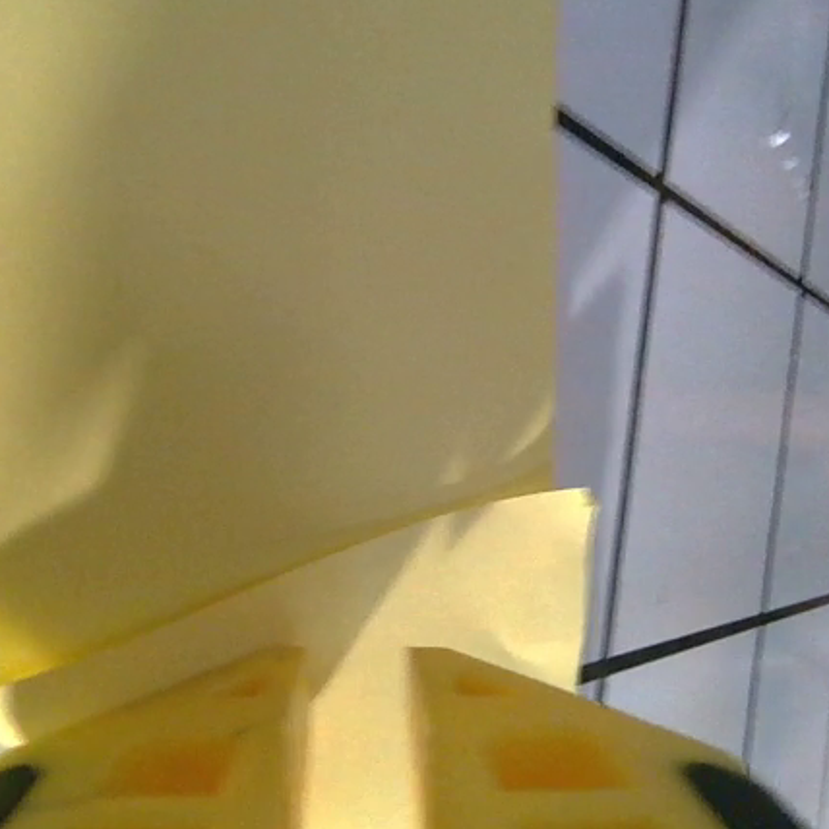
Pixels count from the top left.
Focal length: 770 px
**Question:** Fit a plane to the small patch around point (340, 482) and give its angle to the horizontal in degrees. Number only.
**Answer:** 0

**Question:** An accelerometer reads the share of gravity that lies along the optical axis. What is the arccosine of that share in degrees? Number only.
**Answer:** 49

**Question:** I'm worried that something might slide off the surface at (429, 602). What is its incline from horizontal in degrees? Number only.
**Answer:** 2

